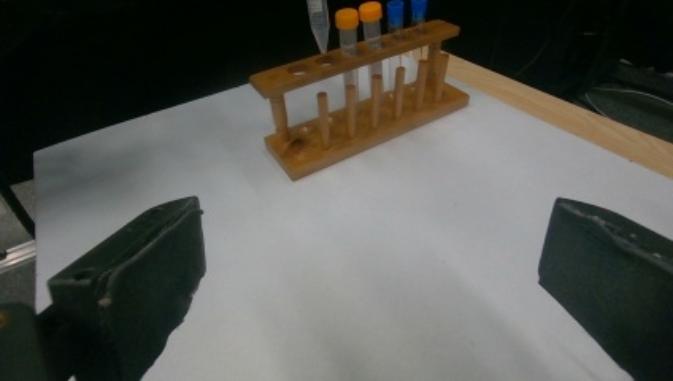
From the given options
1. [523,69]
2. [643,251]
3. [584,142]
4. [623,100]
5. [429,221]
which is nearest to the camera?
[643,251]

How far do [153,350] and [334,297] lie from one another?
188 mm

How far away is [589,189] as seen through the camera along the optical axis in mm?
307

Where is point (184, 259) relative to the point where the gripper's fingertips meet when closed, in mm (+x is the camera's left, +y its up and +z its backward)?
(44, -7, 34)

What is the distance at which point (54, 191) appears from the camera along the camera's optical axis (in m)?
0.346

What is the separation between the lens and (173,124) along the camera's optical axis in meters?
0.425

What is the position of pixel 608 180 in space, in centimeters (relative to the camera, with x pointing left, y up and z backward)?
(-25.2, 1.0, -31.5)

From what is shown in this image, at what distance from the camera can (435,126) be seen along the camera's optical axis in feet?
1.284

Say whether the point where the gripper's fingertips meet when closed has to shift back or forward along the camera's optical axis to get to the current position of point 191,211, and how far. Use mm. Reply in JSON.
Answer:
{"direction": "back", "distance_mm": 31}

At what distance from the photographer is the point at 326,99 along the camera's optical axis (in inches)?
12.19

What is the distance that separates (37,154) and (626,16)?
1.760 metres

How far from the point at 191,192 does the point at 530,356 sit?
30.5 centimetres

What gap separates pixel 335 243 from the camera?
281mm

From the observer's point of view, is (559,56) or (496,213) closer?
(496,213)

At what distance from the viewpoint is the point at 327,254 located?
10.76 inches

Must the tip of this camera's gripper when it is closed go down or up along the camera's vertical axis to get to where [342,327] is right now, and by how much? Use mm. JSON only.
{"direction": "down", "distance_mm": 83}

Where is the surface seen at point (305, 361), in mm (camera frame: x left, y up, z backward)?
(19, -107, -216)

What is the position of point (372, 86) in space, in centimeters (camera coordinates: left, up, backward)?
(-3.6, 10.2, -33.6)

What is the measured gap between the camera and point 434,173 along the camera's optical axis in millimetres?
335

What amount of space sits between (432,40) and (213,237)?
30.2cm

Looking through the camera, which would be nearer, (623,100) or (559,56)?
(559,56)

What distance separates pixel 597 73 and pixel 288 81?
1628 millimetres

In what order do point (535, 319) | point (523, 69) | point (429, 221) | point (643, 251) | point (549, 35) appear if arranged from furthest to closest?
1. point (523, 69)
2. point (549, 35)
3. point (429, 221)
4. point (535, 319)
5. point (643, 251)

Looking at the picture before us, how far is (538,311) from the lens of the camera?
23.0 cm

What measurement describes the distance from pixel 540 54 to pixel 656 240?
1.568 m

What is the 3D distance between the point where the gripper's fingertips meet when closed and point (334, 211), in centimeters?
19.4

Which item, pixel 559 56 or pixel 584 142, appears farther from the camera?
pixel 559 56
